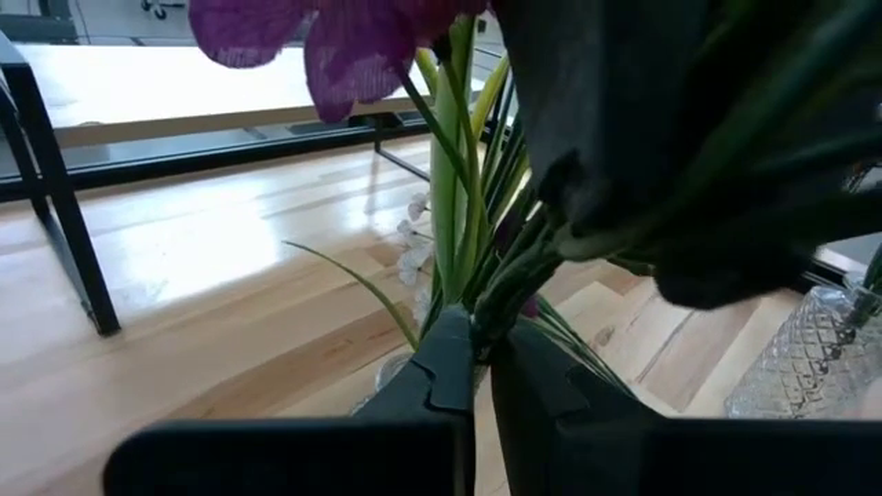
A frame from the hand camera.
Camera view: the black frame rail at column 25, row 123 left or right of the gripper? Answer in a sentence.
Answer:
In this image, the black frame rail at column 25, row 123 sits on the gripper's left.
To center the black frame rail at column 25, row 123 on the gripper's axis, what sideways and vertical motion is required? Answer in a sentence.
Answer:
Move the gripper 22.3 cm to the left and 4.0 cm up.
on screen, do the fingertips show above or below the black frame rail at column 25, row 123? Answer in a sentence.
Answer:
The fingertips appear below the black frame rail at column 25, row 123 in the image.
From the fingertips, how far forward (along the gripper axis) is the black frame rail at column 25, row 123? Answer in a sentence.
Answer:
The forward offset of the black frame rail at column 25, row 123 from the gripper's fingertips along the gripper's axis is 13.6 cm.
